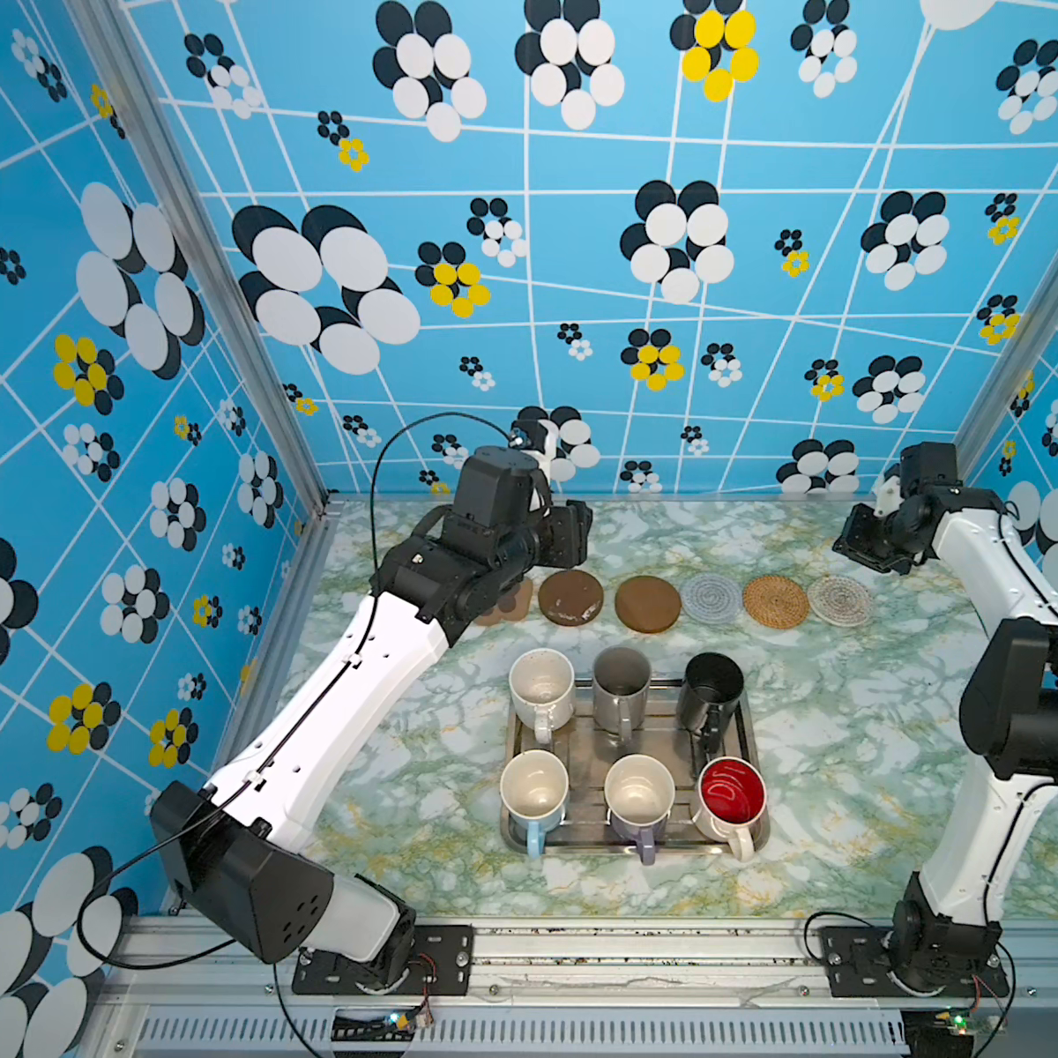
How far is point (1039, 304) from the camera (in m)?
0.946
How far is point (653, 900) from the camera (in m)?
0.801
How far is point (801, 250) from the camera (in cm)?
91.6
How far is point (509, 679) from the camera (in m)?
0.888
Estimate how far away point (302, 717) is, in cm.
44.4
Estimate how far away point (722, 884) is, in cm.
81.0
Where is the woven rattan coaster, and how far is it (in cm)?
(776, 602), 107.1 cm
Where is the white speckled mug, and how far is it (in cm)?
(541, 681), 96.0 cm
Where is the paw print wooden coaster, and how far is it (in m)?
(512, 601), 1.071 m
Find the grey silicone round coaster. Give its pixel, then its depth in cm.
(711, 597), 107.9 cm
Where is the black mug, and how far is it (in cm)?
(712, 686), 93.7 cm
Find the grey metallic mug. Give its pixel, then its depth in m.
(622, 674), 0.892 m
